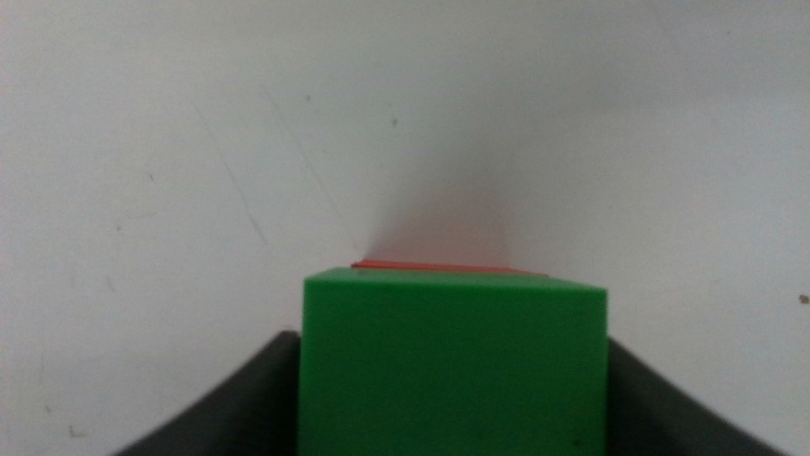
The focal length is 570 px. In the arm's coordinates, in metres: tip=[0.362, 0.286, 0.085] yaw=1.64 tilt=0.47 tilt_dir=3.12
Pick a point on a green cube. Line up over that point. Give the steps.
Green cube: pixel (453, 359)
Spot straight below the gripper: (431, 385)
Error right in the image ≈ 0.001 m
Error up in the image ≈ 0.008 m
Image right, in the arm's axes = (cos(yaw), sin(yaw)) = (cos(1.64), sin(1.64)) = (-0.069, 0.998)
Image up, in the arm's axes = (-sin(yaw), cos(yaw)) = (-0.998, -0.069)
Move = error right * image right + error up * image up = 0.001 * (-0.069, 0.998) + 0.008 * (-0.998, -0.069) = (-0.008, 0.000) m
New position = tip + move = (0.362, 0.286) + (-0.008, 0.000) = (0.354, 0.286) m
Distance to move = sqrt((-0.008)^2 + 0.000^2) = 0.008 m
Lined up to begin with (within 0.02 m)? 0.008 < 0.02, so yes
